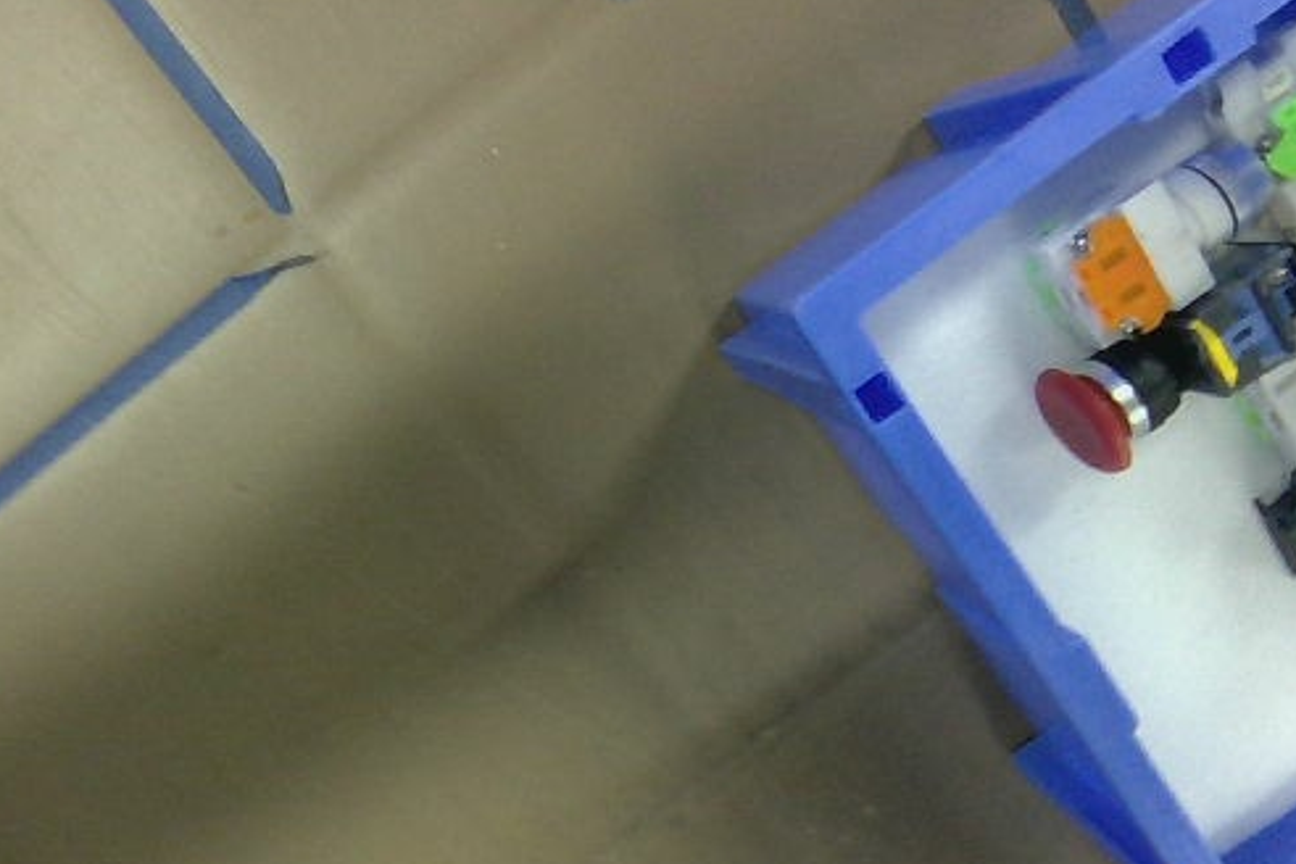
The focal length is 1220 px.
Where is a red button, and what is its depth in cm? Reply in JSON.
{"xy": [1081, 409], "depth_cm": 36.5}
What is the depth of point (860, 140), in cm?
39.8
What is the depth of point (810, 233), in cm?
40.4
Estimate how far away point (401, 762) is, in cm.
44.4
